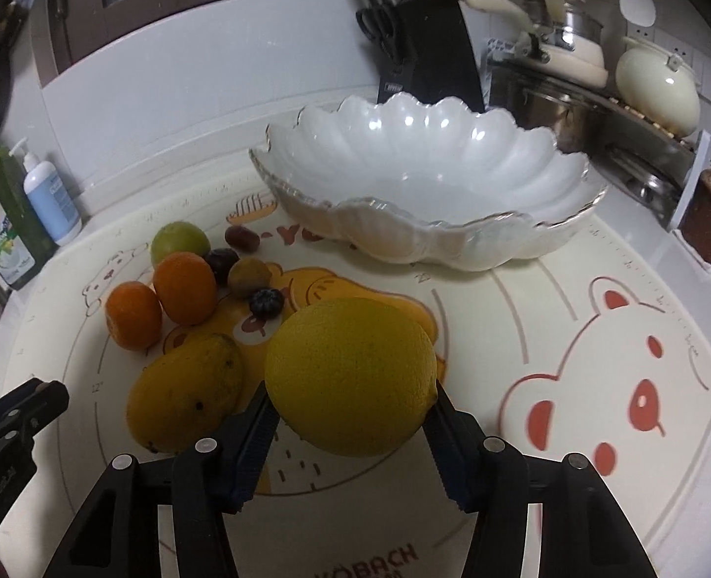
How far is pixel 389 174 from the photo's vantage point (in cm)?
29.8

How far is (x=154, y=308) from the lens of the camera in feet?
0.52

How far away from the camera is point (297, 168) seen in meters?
0.26

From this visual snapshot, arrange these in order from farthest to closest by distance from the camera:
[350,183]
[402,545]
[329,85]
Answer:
[329,85], [350,183], [402,545]

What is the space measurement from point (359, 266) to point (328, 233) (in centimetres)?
3.8

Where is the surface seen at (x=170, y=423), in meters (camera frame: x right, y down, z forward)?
(-0.083, 0.059, 0.108)

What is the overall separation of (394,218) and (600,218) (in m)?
0.29

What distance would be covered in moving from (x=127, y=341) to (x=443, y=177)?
31.5cm

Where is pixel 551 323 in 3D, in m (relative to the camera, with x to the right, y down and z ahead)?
(0.129, 0.021, 0.169)

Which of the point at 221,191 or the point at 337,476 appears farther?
the point at 221,191

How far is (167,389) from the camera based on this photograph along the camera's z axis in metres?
0.11

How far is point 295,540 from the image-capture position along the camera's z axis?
97mm

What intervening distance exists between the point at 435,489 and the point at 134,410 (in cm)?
14.5

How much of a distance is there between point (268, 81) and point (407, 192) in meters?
0.29

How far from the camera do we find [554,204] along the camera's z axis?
0.21 m

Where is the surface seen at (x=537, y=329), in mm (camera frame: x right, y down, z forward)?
(115, 24, 166)

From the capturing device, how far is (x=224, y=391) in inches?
5.05

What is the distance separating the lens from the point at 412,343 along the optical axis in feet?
0.30

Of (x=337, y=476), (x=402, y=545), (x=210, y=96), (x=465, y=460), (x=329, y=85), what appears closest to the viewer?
(x=465, y=460)

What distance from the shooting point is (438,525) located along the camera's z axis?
9.9 centimetres

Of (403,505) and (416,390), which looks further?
(403,505)

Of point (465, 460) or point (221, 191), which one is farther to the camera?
point (221, 191)

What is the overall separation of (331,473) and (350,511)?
0.068 ft
